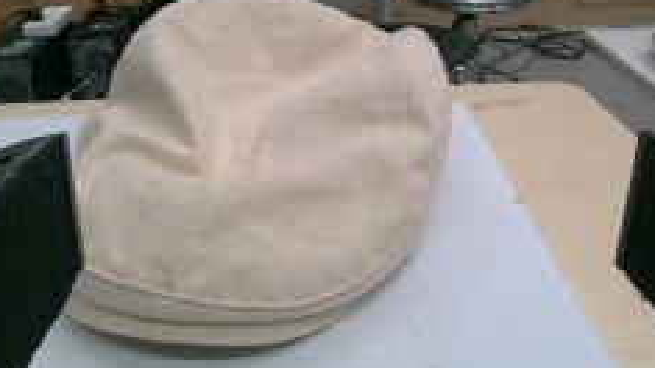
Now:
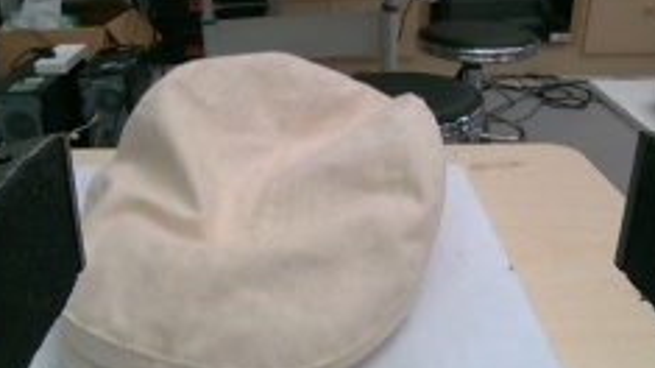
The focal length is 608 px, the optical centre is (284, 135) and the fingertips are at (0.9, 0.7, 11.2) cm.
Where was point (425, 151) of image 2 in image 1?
[428, 81]
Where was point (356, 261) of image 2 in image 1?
[361, 192]
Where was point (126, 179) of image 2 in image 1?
[119, 119]
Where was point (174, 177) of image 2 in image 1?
[168, 115]
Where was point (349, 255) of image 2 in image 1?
[353, 186]
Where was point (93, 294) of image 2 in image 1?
[88, 232]
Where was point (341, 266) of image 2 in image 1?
[345, 197]
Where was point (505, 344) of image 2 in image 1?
[516, 272]
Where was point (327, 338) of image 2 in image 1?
[334, 269]
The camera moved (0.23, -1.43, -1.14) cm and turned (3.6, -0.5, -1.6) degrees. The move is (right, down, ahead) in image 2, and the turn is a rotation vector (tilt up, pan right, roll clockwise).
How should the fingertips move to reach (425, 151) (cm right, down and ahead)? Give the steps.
Match in image 1: (428, 81)
Lens distortion: small
With the camera's turn undone = (428, 81) rotated by (-3.6, 0.5, 1.6) degrees = (434, 123)
Disparity in y = 123 - 151 = -28 px
Pixels from centre = 123 - 135 = -12 px
Depth = (focal length × move down - pixels from centre × move ahead) / disparity = (608 × (-1.43) - (-12) × (-1.14)) / (-28) = (-869.44 - 13.68) / (-28) = -883.12 / (-28) = 31.5 cm
Right of the camera = (x - centre x) × depth / focal length = (425 - 284) × 31.5 / 608 = 7.3 cm
Down from the camera = (y - centre y) × depth / focal length = (151 - 135) × 31.5 / 608 = 0.8 cm
Offset = (right, down, depth) - fingertips = (7.3, 0.8, 31.5) - (0.9, 0.7, 11.2) = (6.4, 0.1, 20.3) cm
If I closed now, would that point be between the fingertips? no
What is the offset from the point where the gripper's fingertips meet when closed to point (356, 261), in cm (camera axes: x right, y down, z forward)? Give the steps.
Match in image 1: (361, 192)
Lens distortion: small
With the camera's turn undone = (361, 192) rotated by (-3.6, 0.5, 1.6) degrees = (365, 233)
Disparity in y = 233 - 261 = -28 px
Pixels from centre = 233 - 135 = 98 px
Depth = (focal length × move down - pixels from centre × move ahead) / disparity = (608 × (-1.43) - 98 × (-1.14)) / (-28) = (-869.44 - (-111.72)) / (-28) = -757.72 / (-28) = 27.1 cm
Right of the camera = (x - centre x) × depth / focal length = (356 - 284) × 27.1 / 608 = 3.2 cm
Down from the camera = (y - centre y) × depth / focal length = (261 - 135) × 27.1 / 608 = 5.6 cm
Offset = (right, down, depth) - fingertips = (3.2, 5.6, 27.1) - (0.9, 0.7, 11.2) = (2.3, 4.9, 15.9) cm
If I closed now, would that point be between the fingertips? no
